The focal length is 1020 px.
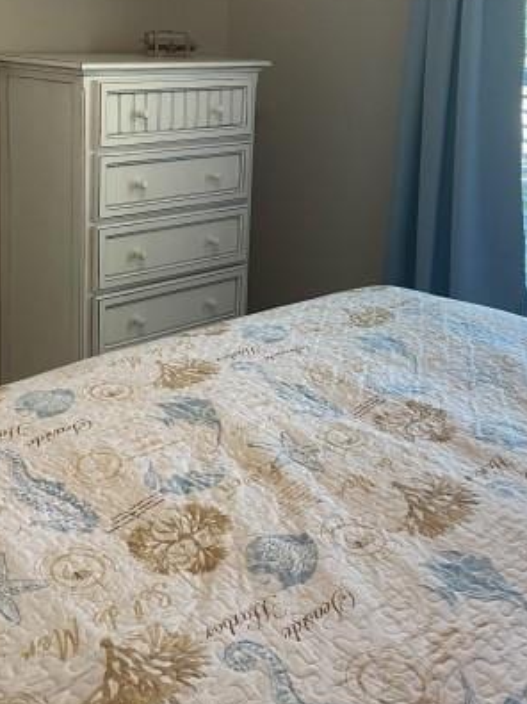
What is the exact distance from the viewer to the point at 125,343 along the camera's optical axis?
3280mm

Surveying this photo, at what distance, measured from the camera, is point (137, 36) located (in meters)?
3.63

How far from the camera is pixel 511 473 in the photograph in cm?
165

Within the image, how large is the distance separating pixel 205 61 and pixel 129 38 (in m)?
0.48

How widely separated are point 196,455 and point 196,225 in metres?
1.86

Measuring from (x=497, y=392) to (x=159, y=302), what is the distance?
62.6 inches

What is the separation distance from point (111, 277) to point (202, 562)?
1921 millimetres

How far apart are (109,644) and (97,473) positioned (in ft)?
1.39

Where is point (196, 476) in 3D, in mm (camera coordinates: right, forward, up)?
(-102, 1567, -185)

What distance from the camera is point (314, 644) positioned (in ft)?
3.95

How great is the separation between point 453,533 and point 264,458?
32 cm

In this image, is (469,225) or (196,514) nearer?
(196,514)

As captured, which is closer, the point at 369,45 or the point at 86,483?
the point at 86,483

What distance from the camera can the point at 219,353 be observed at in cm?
207

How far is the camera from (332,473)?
5.29ft

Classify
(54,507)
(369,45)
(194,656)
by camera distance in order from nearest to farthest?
1. (194,656)
2. (54,507)
3. (369,45)

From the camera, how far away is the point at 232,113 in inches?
134

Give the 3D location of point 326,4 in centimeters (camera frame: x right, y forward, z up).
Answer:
(24, 368, 128)

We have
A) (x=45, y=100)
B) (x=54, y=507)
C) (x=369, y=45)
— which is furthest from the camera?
(x=369, y=45)

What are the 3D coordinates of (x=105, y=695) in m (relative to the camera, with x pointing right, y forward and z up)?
(-0.16, 1.08, -0.35)

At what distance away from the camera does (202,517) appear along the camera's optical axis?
1.45m

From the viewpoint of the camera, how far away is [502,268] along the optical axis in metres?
3.34

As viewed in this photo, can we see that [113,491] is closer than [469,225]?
Yes
